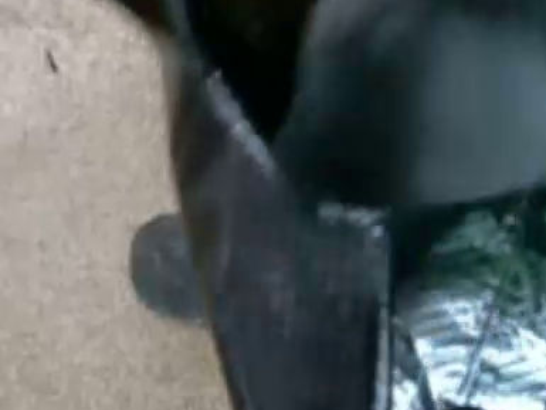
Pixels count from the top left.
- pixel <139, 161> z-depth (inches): 16.6
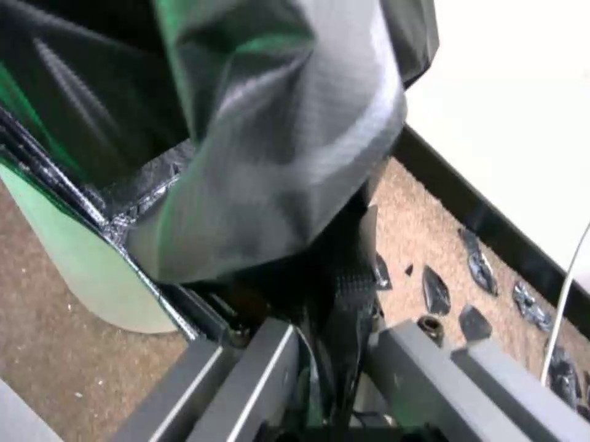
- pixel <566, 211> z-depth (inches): 18.4
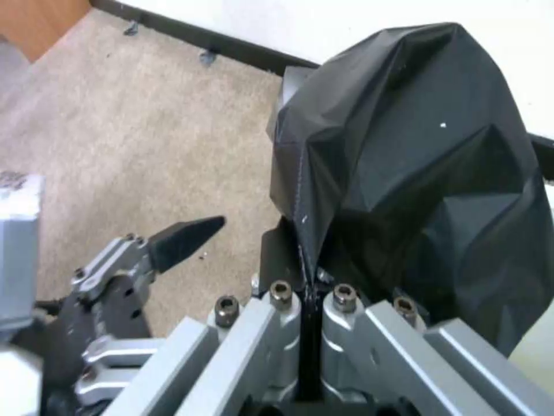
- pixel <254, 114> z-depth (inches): 28.2
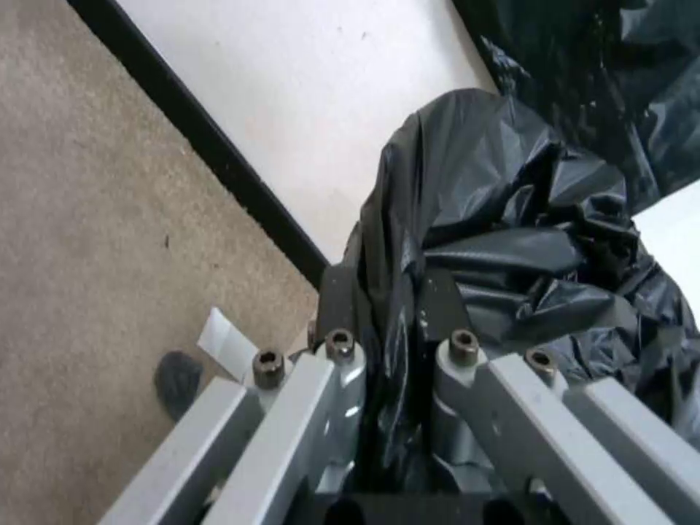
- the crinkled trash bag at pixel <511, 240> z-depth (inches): 5.6
